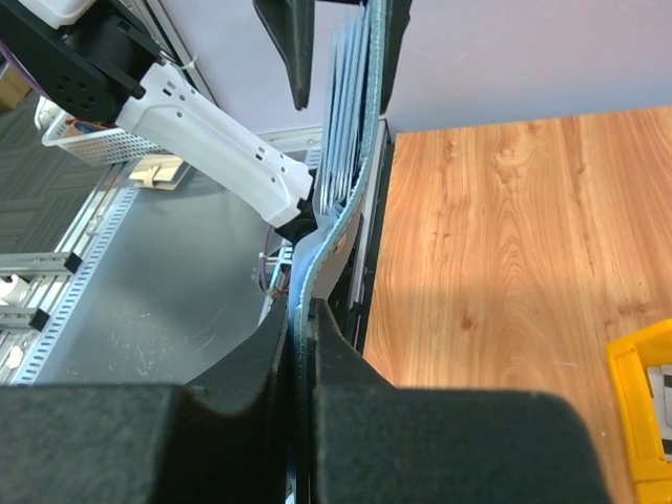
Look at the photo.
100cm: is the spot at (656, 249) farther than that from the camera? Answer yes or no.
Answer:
no
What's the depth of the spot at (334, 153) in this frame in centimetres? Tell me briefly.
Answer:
It's 13.4cm away.
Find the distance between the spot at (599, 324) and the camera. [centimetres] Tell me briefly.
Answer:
I'd estimate 47.6cm.
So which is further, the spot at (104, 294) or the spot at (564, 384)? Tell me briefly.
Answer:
The spot at (104, 294) is the farther one.
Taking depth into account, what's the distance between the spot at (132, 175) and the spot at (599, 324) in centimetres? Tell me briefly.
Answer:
78.4cm or so.
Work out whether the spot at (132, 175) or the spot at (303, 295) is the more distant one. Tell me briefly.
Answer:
The more distant is the spot at (132, 175).
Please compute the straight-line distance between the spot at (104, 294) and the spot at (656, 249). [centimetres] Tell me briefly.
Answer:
Straight line: 75.2cm.
